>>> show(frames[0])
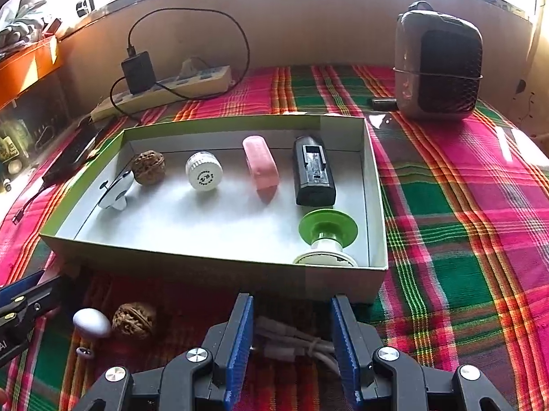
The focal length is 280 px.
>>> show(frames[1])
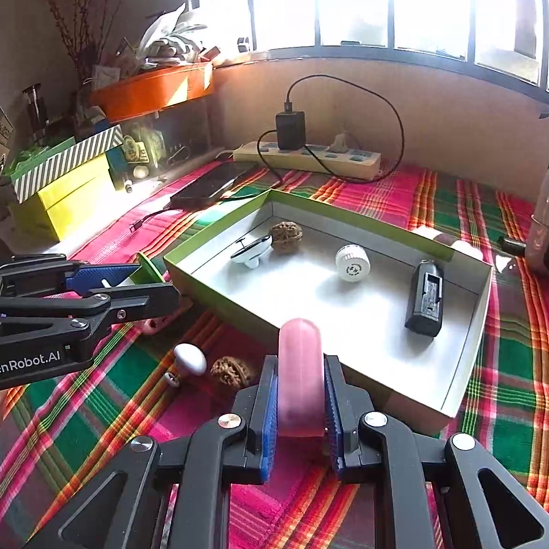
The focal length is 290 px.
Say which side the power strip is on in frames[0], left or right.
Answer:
left
